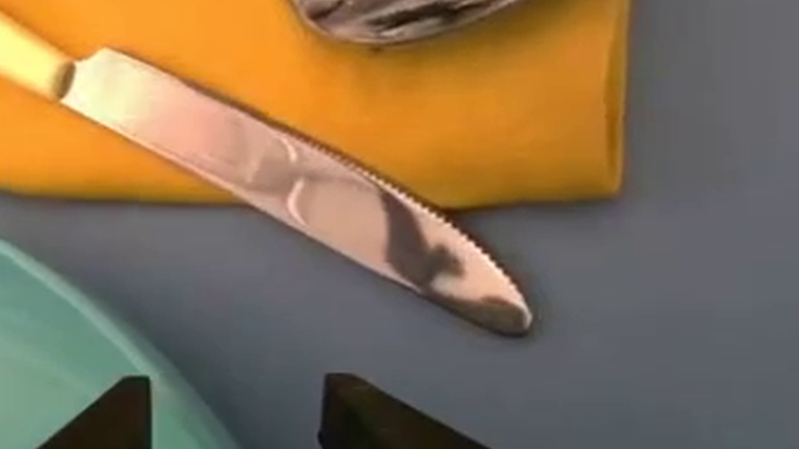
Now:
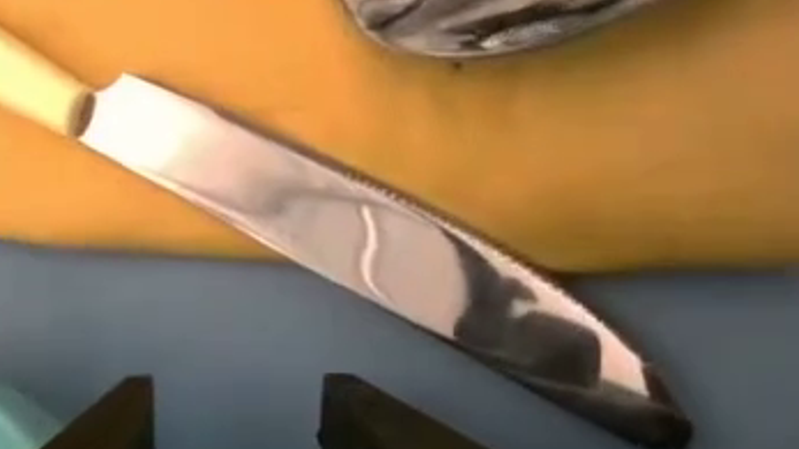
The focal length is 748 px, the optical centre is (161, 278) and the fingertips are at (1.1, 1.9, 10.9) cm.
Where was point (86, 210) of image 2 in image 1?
[67, 164]
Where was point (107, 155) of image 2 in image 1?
[87, 116]
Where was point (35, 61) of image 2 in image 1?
[20, 32]
